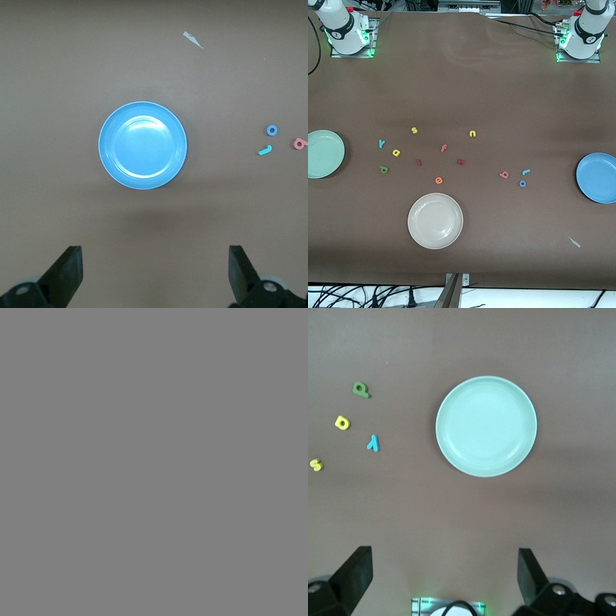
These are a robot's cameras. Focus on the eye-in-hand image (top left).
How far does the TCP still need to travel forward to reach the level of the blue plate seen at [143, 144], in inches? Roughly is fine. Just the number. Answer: 16
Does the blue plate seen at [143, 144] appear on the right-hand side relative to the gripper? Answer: Nope
